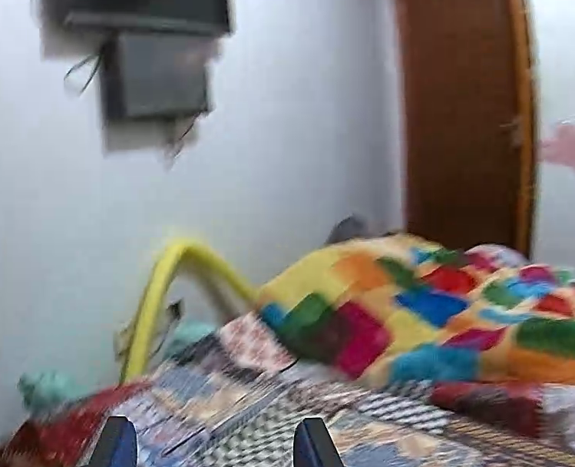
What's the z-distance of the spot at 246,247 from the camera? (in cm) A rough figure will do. ~201 cm
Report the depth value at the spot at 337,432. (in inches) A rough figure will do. ~27 in
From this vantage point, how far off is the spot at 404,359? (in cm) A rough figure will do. ~88 cm
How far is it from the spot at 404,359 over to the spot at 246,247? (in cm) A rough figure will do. ~122 cm
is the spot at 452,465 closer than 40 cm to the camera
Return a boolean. false
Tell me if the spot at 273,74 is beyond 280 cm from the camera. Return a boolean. false
